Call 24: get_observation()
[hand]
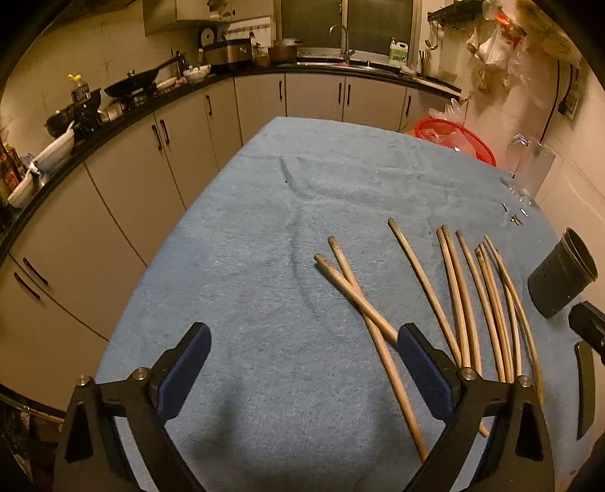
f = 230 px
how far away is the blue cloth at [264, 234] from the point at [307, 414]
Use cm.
Roughly 17.6cm in a straight line.
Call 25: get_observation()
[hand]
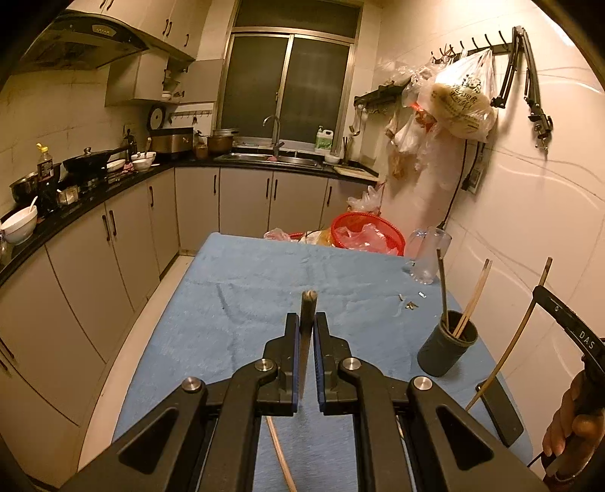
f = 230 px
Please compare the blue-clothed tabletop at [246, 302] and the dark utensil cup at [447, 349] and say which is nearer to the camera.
I'd say the dark utensil cup.
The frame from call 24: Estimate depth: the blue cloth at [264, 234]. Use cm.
I'd estimate 24.3cm.
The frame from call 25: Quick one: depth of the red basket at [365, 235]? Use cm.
It's 83.1cm away.
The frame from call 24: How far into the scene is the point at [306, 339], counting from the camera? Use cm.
About 17.6cm from the camera.
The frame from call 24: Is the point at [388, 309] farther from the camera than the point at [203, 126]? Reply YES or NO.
NO.
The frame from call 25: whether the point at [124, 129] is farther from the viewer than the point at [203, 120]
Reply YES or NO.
NO.
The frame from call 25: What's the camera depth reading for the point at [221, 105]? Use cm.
Roughly 164.8cm from the viewpoint.
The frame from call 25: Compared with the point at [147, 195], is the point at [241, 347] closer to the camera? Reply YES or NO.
YES.
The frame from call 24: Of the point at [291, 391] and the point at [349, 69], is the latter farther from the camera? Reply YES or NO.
YES.
